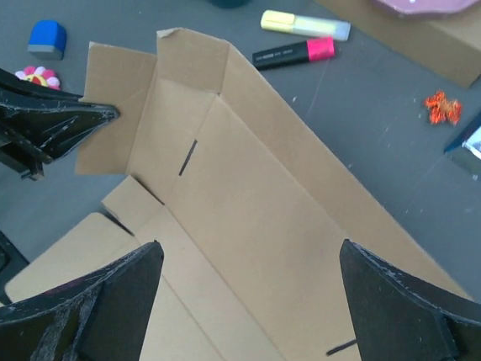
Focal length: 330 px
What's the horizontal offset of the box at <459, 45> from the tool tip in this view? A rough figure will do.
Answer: 22 cm right.
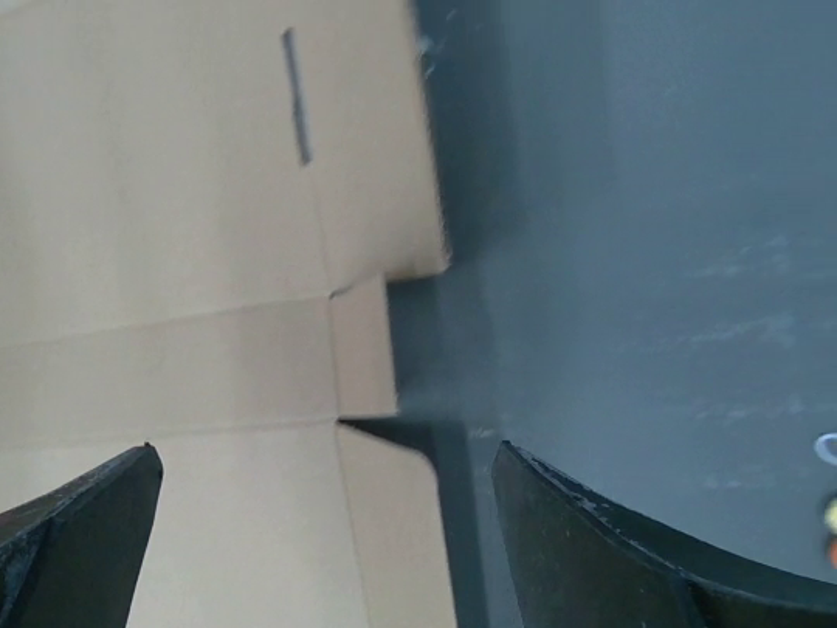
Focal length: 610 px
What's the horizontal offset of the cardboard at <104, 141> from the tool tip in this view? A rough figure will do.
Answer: 12 cm left.
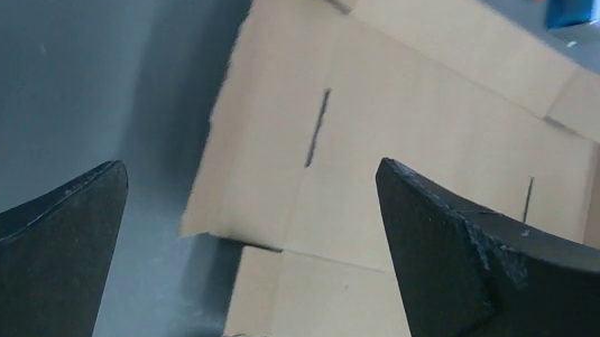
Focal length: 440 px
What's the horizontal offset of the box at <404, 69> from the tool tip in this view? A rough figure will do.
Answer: 13 cm right.
